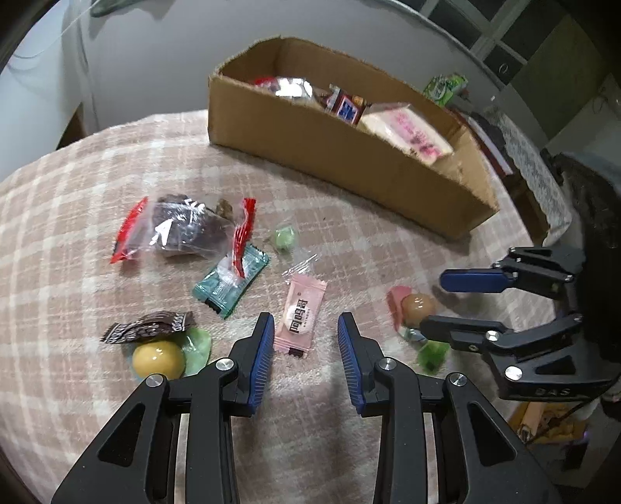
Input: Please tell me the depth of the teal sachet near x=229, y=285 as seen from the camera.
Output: 13.0 centimeters
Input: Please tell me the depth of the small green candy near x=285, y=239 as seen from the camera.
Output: 15.6 centimeters
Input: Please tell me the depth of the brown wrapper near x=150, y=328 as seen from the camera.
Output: 9.3 centimeters
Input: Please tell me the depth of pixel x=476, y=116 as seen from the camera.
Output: 72.4 centimeters
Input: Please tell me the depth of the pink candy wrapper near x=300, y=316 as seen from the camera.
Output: 14.0 centimeters
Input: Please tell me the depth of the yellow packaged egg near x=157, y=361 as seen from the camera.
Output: 9.2 centimeters
